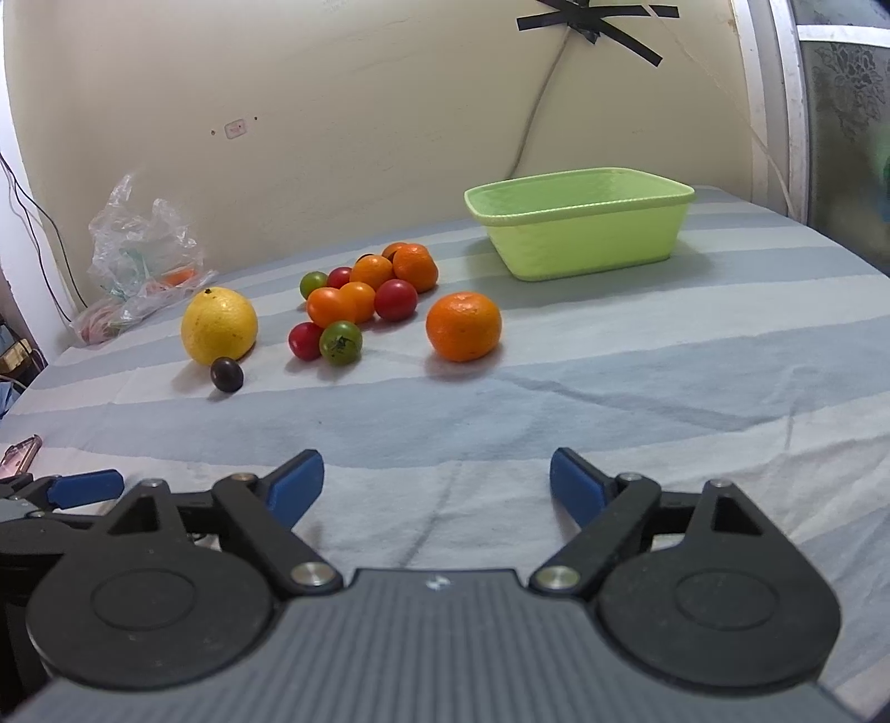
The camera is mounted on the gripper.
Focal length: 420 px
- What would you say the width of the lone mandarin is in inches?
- approximately 1.6 inches
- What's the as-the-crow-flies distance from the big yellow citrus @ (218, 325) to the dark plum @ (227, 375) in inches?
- approximately 1.8 inches
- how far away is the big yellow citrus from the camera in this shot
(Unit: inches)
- approximately 10.8 inches
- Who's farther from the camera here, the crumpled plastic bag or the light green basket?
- the crumpled plastic bag
